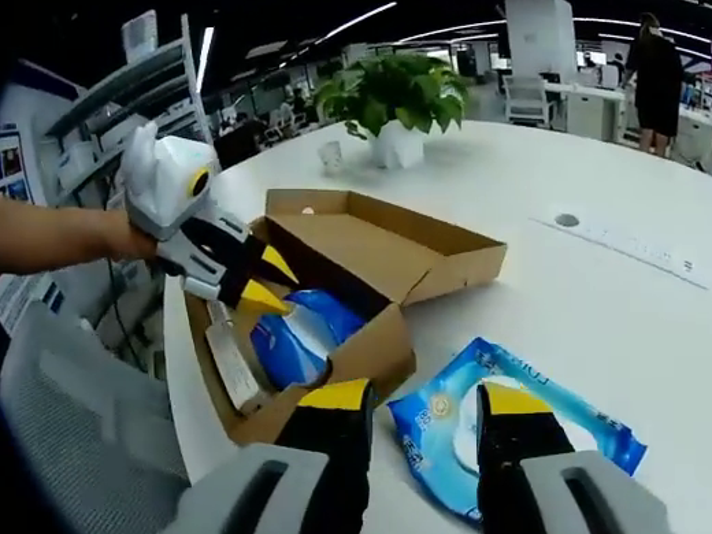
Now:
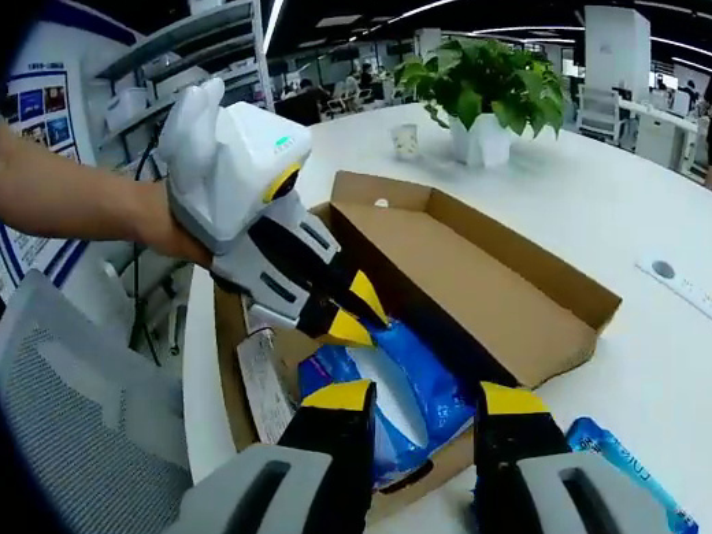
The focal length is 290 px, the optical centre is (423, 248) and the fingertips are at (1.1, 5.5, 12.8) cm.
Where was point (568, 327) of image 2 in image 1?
[459, 272]
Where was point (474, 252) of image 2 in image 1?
[384, 235]
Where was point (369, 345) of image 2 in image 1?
[289, 306]
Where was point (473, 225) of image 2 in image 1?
[383, 214]
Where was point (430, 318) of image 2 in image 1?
[347, 285]
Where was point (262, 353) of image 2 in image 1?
[225, 336]
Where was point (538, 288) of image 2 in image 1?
[438, 251]
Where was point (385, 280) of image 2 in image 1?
[312, 264]
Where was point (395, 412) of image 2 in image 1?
[319, 350]
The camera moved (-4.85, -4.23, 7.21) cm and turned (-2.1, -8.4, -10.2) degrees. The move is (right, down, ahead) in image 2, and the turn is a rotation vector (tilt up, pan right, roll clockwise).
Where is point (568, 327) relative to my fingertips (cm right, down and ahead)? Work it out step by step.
In image 1: (459, 272)
Lens distortion: too large to triangulate
Estimated depth ≈ 22.1 cm
Right of the camera ≈ 12.5 cm
Down from the camera ≈ 6.8 cm
From the fingertips = (right, down, depth) − fingertips = (12.5, 6.8, 22.1) − (1.1, 5.5, 12.8) = (11.4, 1.3, 9.3) cm
Would closing now pinch that exact spot? no
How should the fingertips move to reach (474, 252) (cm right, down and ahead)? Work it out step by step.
In image 1: (384, 235)
Lens distortion: small
Corrected for the turn = (384, 235) rotated by (2.1, 8.4, 10.2) degrees = (430, 222)
Shift in x = 430 − 474 = -44 px
Pixels from centre = 430 − 423 = 7 px
Depth = (focal length × move right − pixels from centre × move ahead) / shift = (290 × (-4.85) − 7 × 7.21) / (-44) = (-1406.5 − 50.47) / (-44) = -1456.97 / (-44) = 33.1 cm
Right of the camera = (x − centre x) × depth / focal length = (474 − 423) × 33.1 / 290 = 5.8 cm
Down from the camera = (y − centre y) × depth / focal length = (252 − 248) × 33.1 / 290 = 0.5 cm
From the fingertips = (right, down, depth) − fingertips = (5.8, 0.5, 33.1) − (1.1, 5.5, 12.8) = (4.7, -5.0, 20.3) cm
Would closing now pinch that exact spot? no
